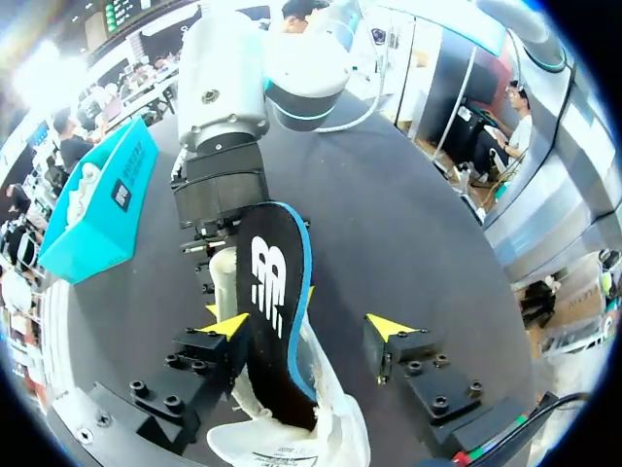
Measured from the camera, the point at (x=193, y=304) is two hundred forty-six millimetres away.
The point at (x=377, y=193) lies at a distance from the point at (x=147, y=269) of about four hundred twenty-one millimetres.
The point at (x=147, y=269) has a depth from the camera of two hundred seventy-one millimetres.
The distance between the lens and the point at (x=401, y=231) is two hundred ninety-five millimetres.
From the lens, the point at (x=293, y=157) is about three hundred eighty-five millimetres away.
Between the point at (x=180, y=257) and the point at (x=377, y=193), the one closer to the camera is the point at (x=180, y=257).
